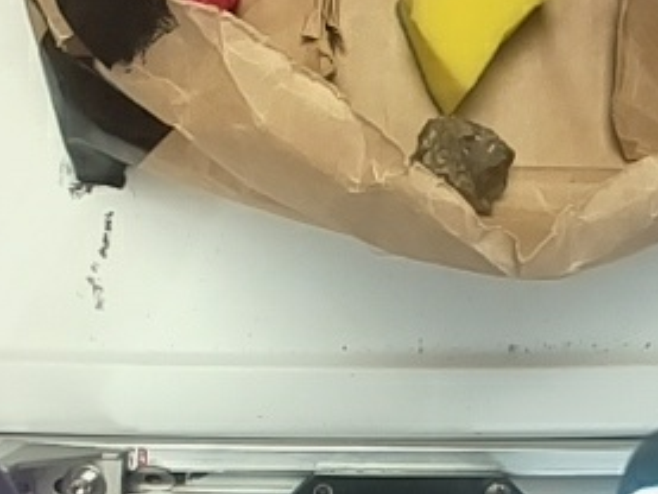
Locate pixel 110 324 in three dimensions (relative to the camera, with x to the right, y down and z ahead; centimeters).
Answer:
(-8.0, 2.8, 28.5)

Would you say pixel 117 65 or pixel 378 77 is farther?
pixel 378 77

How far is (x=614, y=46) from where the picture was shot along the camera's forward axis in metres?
0.286

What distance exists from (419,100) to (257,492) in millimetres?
153

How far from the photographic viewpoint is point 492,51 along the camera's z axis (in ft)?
0.852

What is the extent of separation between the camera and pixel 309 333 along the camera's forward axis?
284mm

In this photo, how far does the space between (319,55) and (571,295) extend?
0.124 meters

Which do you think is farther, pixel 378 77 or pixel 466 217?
pixel 378 77

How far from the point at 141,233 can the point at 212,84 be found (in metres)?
0.127

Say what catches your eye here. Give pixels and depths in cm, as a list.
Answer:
- white board (407,333): 28.4 cm
- green sponge (476,10): 26.0 cm

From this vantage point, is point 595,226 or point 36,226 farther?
point 36,226

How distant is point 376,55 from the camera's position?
28.5 centimetres

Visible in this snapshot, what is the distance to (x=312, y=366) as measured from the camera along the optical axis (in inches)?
11.15

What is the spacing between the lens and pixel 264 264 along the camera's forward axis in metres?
0.286

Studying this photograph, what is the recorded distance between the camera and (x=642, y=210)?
0.167 metres

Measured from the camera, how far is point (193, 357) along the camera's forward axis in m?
0.284

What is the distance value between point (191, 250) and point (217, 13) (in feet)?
0.443

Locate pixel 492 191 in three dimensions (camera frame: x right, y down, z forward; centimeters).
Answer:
(5.6, -1.9, 27.2)
